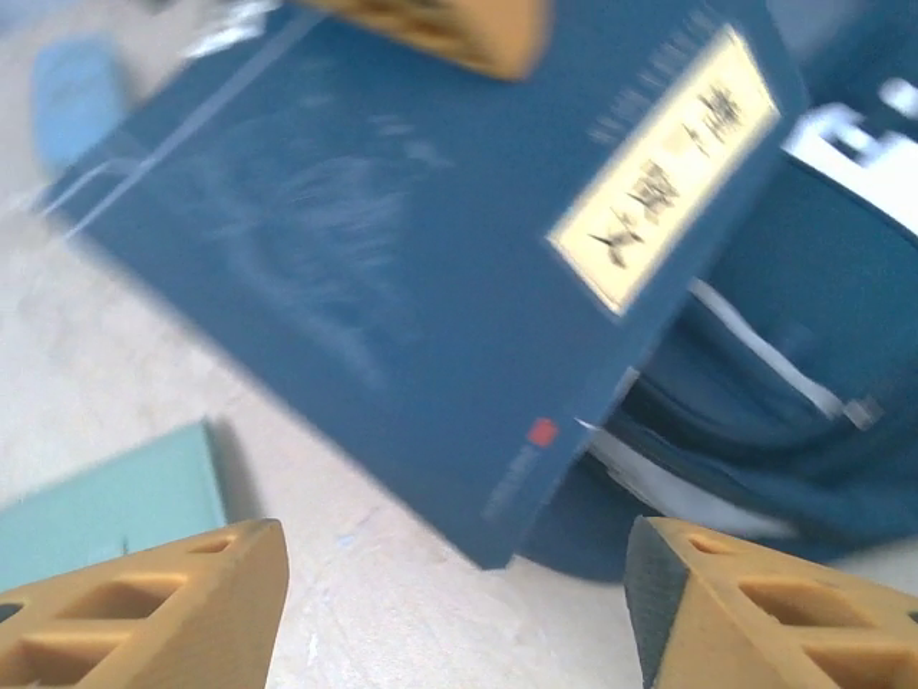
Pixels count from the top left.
(1) If this photo were converted to a disparity image with closer points shown lighter, which would be darker, the teal notebook at <115, 503> or the book at <373, 244>?
Solution: the teal notebook
(2) Which word wrongly describes where the book at <373, 244> is relative to the teal notebook at <115, 503>, right or left?
Solution: left
(3) For an observer opposite the camera and looking at it, does the teal notebook at <115, 503> appear to the left of the book at <373, 244>?
Solution: no
(4) Dragging both straight at the camera, does the teal notebook at <115, 503> reach it before the book at <373, 244>?
Solution: no
(5) With a gradient filter shading the upper part of the frame, which of the teal notebook at <115, 503> or the book at <373, 244> receives heavier shading?
Solution: the book
